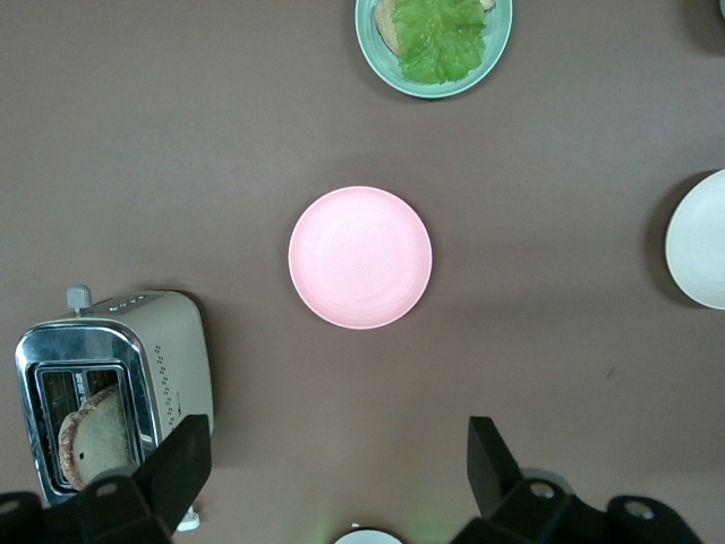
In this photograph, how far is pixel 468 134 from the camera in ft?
1.947

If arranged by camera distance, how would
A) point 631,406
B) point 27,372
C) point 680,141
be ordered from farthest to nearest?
point 631,406 → point 680,141 → point 27,372

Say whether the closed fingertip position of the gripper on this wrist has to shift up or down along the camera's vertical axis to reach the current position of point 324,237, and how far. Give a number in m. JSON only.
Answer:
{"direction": "up", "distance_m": 0.118}

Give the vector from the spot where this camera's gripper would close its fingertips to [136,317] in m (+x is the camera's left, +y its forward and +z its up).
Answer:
(0.257, 0.343, 0.015)

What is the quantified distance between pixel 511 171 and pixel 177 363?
510 mm

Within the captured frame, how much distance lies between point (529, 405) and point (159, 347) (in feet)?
1.721

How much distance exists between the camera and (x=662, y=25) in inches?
22.13

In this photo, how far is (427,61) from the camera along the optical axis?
1.820 feet

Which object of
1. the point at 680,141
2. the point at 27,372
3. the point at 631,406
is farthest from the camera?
the point at 631,406

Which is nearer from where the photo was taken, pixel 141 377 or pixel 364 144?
pixel 141 377

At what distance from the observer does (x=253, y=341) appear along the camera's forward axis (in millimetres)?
655

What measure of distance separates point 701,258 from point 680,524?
639 millimetres

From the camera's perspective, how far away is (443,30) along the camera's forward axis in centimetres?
54.1

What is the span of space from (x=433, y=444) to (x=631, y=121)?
1.770 feet

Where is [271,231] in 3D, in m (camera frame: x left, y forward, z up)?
(0.135, 0.625, 0.064)

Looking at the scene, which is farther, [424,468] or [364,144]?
[424,468]

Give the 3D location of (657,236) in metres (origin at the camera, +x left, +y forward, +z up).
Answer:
(-0.409, 0.610, 0.057)

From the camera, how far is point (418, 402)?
26.19 inches

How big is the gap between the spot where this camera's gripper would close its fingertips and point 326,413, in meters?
0.531

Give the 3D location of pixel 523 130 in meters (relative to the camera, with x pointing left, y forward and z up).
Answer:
(-0.213, 0.590, 0.197)

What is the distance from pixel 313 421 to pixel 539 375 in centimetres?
34.9

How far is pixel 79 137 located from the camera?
60.7cm

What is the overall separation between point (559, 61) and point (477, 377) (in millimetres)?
451

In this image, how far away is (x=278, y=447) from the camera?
684mm

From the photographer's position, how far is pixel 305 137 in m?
0.600

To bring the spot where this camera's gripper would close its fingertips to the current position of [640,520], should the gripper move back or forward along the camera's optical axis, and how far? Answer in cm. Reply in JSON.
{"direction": "back", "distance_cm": 7.3}
